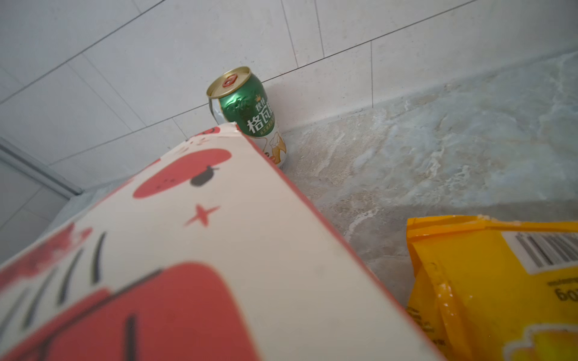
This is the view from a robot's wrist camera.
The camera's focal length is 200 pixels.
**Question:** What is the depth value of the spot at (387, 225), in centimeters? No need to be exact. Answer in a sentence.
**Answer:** The camera sees the spot at (387, 225) at a depth of 18 centimeters.

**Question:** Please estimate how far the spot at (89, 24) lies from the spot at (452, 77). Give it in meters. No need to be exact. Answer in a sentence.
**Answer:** Measured in 3D, the distance from the spot at (89, 24) to the spot at (452, 77) is 0.49 meters.

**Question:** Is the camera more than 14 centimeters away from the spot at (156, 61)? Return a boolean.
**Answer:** True

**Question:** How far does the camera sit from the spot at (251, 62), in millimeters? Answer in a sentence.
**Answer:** In camera coordinates, the spot at (251, 62) has a depth of 287 millimeters.

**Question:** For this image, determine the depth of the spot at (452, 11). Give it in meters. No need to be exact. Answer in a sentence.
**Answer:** The distance from the camera to the spot at (452, 11) is 0.23 meters.

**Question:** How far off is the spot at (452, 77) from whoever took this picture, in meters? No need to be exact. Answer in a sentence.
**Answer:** Seen from the camera, the spot at (452, 77) lies at a depth of 0.28 meters.

